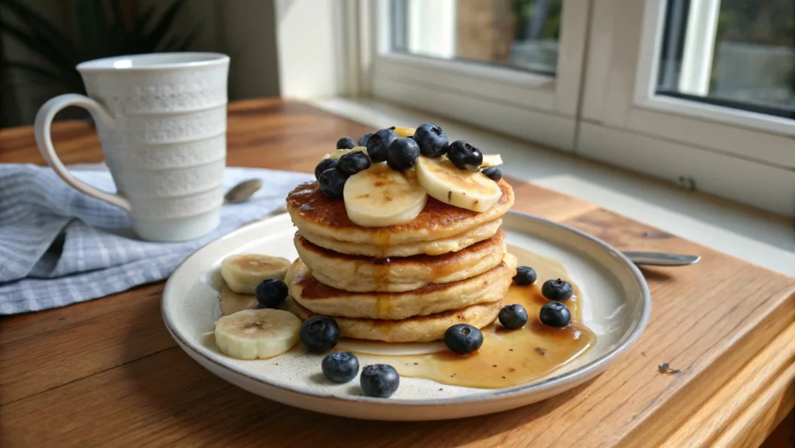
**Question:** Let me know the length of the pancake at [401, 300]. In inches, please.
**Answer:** 4.3 inches

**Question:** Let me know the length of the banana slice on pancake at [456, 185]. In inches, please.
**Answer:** 1.8 inches

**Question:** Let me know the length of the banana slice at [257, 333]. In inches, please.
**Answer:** 1.6 inches

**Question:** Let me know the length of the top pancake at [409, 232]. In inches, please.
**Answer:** 4.2 inches

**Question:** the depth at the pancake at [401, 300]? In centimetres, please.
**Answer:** 43.7 centimetres

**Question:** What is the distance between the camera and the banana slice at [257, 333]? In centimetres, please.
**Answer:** 42.2 centimetres

